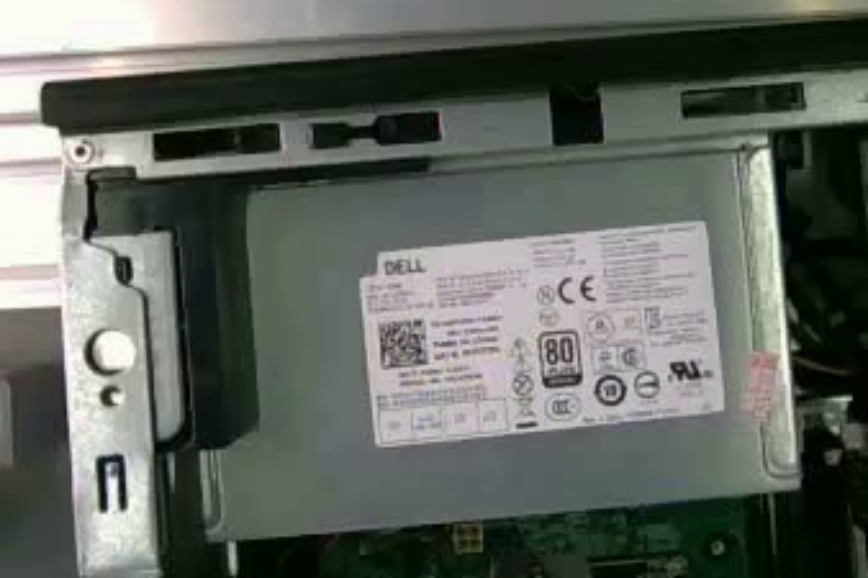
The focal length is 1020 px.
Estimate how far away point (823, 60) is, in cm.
21.6
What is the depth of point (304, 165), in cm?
21.4
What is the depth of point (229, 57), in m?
0.382
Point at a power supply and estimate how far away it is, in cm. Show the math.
Pixel: (509, 337)
Opposite edges: (255, 362), (783, 318)
Size in pixels = sqrt((783 - 255)^2 + (362 - 318)^2) = 530 px
Real size ≈ 11.6 cm
Distance = focal length * real size / size in pixels = 1020 * 11.6 / 530 = 22.3 cm
